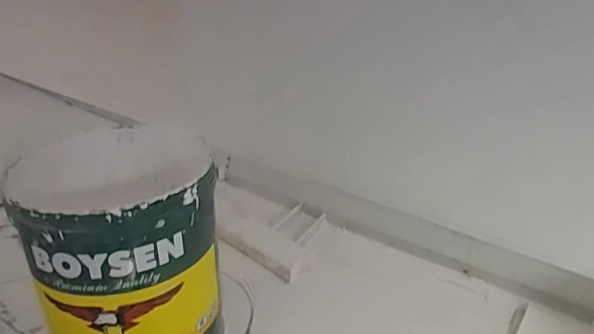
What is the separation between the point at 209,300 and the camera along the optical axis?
426mm

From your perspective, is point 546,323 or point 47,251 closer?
point 47,251

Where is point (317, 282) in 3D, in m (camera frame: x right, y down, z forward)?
(0.025, 0.140, 0.561)

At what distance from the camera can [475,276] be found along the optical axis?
0.629 metres

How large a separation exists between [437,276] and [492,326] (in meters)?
0.104

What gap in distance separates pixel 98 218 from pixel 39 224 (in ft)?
0.141

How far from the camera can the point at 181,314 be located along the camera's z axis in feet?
1.297

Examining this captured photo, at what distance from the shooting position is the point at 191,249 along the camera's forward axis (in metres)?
0.381

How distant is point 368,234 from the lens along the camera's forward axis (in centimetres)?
69.8

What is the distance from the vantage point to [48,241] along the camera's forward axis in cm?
32.4

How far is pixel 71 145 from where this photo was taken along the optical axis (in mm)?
443

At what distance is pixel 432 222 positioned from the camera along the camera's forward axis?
0.630 m

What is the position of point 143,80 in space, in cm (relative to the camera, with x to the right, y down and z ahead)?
(-29.5, -16.5, 87.7)

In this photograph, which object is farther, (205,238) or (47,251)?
(205,238)

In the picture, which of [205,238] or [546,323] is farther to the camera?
[546,323]

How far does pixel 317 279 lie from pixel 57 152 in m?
0.324

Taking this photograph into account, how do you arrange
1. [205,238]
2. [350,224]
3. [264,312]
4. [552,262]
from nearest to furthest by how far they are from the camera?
1. [205,238]
2. [264,312]
3. [552,262]
4. [350,224]

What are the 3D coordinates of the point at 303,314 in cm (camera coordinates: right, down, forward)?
(0.7, 16.5, 51.4)

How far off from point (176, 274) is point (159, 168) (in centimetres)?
16.1

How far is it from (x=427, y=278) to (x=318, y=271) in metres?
0.158

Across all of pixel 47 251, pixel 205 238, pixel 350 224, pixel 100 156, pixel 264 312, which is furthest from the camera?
pixel 350 224

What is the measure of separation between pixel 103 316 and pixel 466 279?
471 mm

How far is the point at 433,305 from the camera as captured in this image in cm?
56.5
